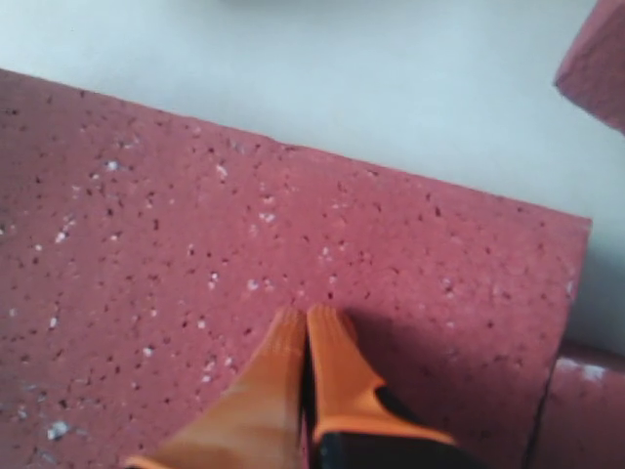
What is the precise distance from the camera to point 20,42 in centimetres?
21.2

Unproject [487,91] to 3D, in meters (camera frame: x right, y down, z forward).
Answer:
(0.064, -0.045, 0.175)

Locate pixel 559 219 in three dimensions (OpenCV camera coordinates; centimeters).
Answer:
(5.9, 0.1, 11.6)

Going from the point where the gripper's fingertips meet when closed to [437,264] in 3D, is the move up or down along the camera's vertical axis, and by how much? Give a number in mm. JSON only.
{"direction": "up", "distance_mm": 20}

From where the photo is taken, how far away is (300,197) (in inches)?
4.91

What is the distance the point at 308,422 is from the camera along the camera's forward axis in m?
0.102

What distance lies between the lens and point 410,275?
0.121 m

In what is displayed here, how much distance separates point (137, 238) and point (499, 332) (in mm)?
96

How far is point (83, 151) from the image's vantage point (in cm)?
13.2

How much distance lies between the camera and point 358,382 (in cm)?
8.2

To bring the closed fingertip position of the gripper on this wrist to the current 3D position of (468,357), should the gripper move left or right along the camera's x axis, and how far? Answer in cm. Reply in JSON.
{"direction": "right", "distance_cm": 3.9}

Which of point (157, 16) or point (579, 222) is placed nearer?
point (579, 222)

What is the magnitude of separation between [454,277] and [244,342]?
0.056 meters

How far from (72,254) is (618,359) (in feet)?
0.496

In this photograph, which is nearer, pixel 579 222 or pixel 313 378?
pixel 313 378

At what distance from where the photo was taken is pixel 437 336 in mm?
120

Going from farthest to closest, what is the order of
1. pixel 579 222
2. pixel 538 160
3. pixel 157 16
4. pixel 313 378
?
pixel 157 16 → pixel 538 160 → pixel 579 222 → pixel 313 378

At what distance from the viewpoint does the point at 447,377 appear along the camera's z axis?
119 mm

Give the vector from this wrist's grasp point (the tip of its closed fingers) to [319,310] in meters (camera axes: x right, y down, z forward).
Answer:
(0.003, -0.010, -0.009)

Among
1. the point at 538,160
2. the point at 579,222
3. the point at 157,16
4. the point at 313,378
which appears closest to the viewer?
the point at 313,378

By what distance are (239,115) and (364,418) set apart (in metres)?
0.144

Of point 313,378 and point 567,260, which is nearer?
point 313,378

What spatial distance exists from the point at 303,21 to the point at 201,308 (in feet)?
0.400

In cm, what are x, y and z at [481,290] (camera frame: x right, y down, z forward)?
(4.2, 1.9, 11.8)

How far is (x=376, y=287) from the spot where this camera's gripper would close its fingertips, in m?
0.022

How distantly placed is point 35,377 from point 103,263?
3.5 cm

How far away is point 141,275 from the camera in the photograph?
0.129 m
